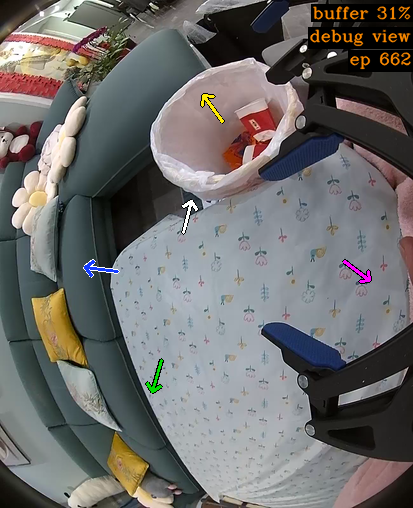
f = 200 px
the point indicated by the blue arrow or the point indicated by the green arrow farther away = the point indicated by the blue arrow
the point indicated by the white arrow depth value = 85 cm
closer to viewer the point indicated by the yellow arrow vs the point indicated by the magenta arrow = the point indicated by the magenta arrow
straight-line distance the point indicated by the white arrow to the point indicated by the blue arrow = 56 cm
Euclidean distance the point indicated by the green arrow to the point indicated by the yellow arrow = 69 cm
